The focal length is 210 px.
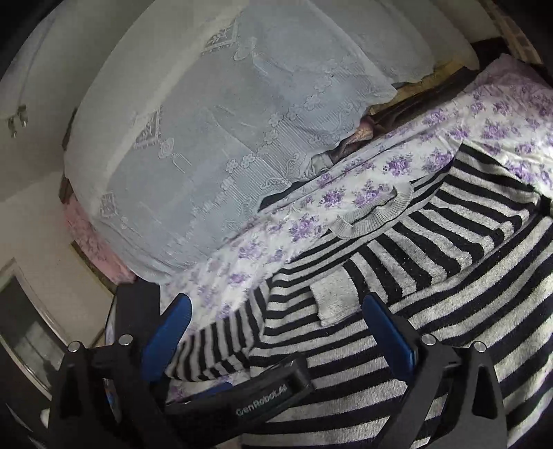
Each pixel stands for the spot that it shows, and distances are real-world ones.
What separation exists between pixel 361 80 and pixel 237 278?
606 millimetres

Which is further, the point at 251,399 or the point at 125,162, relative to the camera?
the point at 125,162

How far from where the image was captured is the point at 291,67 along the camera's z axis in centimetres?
46.6

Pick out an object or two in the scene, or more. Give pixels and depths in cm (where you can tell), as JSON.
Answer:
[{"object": "grey ribbed collar", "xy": [376, 212], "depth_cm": 31.1}, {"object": "sheet", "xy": [363, 180], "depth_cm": 39.7}, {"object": "pale lace cloth", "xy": [225, 137]}]

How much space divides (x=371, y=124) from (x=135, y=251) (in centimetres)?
117.2

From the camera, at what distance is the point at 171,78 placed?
53.6cm

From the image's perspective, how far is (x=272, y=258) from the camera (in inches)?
18.36

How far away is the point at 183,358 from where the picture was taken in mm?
297

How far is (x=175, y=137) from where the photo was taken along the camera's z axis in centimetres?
64.4

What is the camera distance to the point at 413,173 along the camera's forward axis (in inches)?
12.74

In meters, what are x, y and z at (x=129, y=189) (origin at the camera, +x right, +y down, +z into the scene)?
(-0.646, -0.201, 0.750)

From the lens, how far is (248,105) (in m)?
0.565

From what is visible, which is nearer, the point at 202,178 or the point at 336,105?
the point at 336,105

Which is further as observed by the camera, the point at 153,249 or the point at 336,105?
the point at 153,249

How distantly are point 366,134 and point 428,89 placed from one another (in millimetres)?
268

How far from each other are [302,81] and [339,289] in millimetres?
552

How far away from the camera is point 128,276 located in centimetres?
116.1

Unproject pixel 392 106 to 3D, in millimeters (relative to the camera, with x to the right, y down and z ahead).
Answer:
(328, -372, 469)
